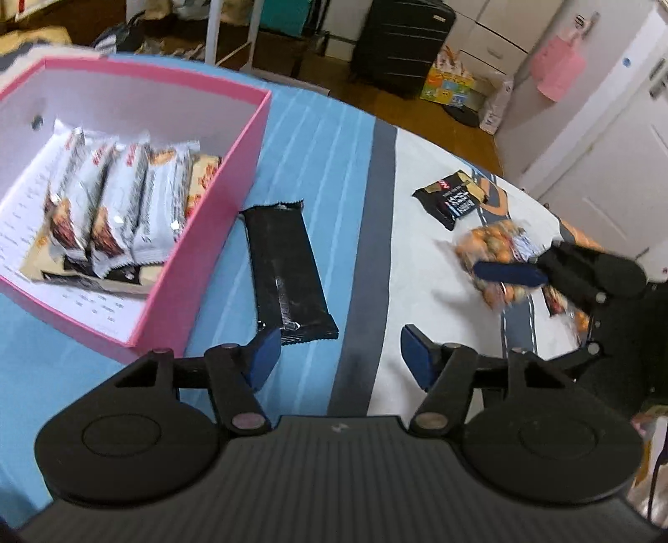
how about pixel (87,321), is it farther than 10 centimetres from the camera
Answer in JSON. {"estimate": true}
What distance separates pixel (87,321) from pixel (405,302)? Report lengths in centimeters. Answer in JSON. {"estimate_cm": 26.8}
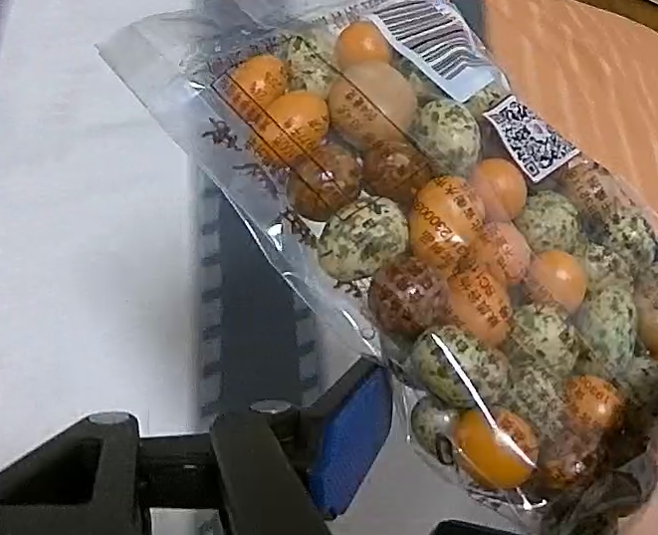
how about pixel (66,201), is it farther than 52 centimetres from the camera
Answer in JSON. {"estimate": false}
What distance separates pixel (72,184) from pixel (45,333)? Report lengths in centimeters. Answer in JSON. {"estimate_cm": 7.9}
